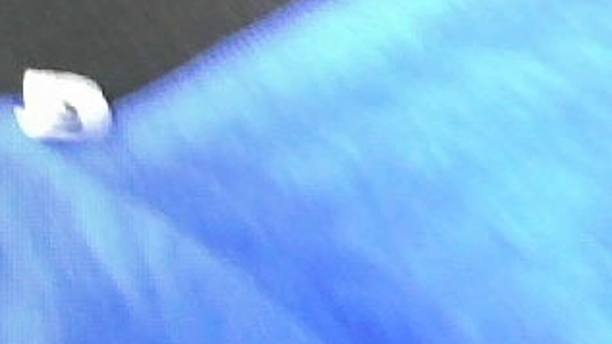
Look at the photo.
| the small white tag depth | 24.2 cm |
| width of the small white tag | 2.2 cm |
